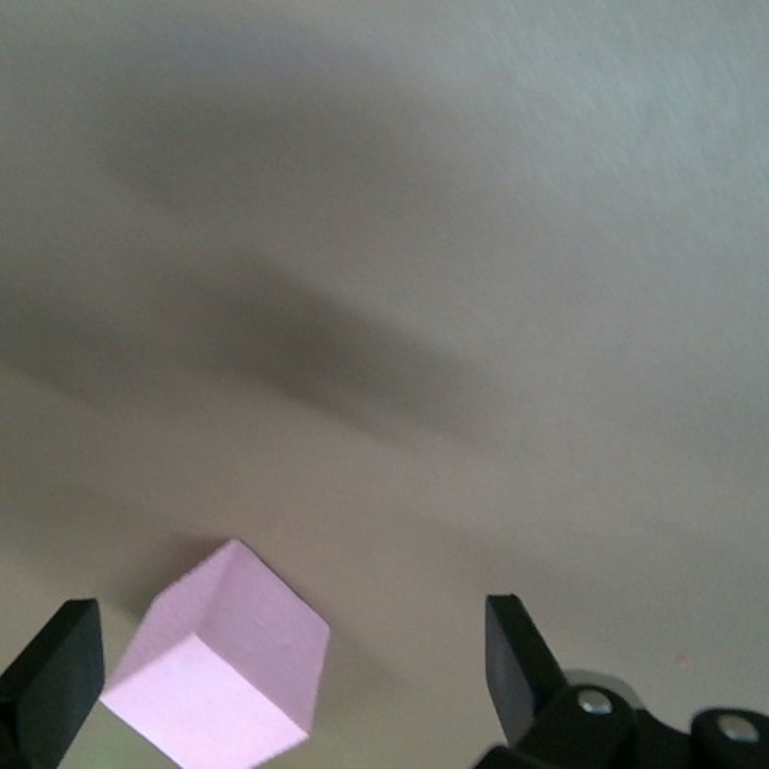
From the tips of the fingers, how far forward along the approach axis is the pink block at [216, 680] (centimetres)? roughly 8 centimeters
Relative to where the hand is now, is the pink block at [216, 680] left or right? left
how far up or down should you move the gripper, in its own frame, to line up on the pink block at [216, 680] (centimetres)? down by 7 centimeters
